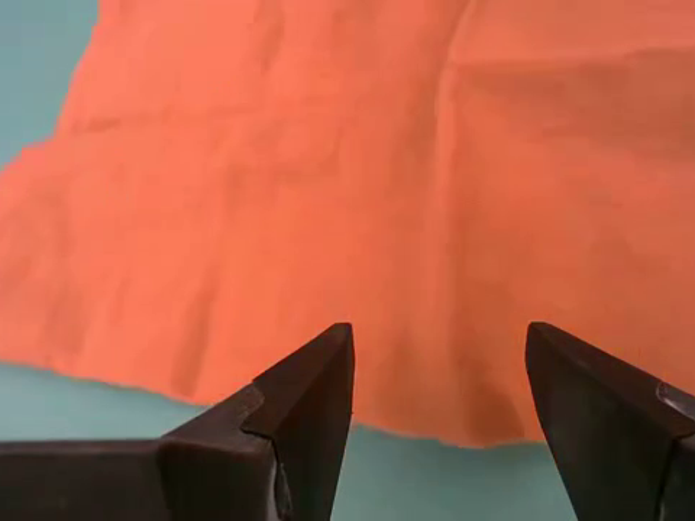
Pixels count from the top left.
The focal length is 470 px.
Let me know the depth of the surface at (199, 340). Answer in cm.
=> The surface at (199, 340) lies at roughly 19.3 cm from the camera.
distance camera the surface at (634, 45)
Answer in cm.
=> The surface at (634, 45) has a depth from the camera of 16.1 cm.
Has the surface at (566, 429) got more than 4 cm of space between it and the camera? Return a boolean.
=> True
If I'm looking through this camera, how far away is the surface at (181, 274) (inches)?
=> The surface at (181, 274) sits 8.1 in from the camera.
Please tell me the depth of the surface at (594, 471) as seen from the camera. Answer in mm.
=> The surface at (594, 471) is at a depth of 72 mm.
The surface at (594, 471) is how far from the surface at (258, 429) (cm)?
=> The Euclidean distance from the surface at (258, 429) to the surface at (594, 471) measures 5.4 cm.
